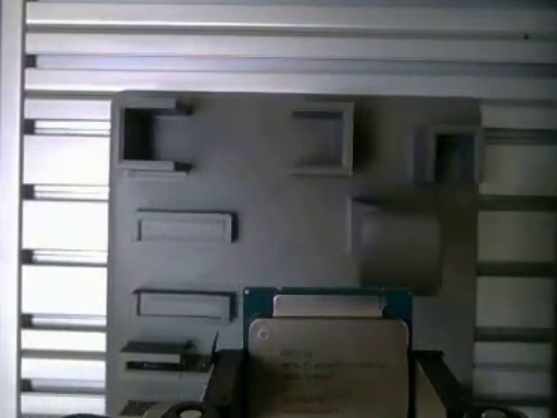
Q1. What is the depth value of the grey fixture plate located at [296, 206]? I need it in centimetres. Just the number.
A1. 35.0

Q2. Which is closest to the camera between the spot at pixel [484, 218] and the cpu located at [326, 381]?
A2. cpu located at [326, 381]

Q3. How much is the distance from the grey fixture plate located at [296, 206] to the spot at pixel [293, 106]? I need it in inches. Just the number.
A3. 2.5

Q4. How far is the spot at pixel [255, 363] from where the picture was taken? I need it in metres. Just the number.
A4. 0.158

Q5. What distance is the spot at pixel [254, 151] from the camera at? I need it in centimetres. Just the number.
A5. 34.9

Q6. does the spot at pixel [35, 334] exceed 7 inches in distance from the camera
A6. yes

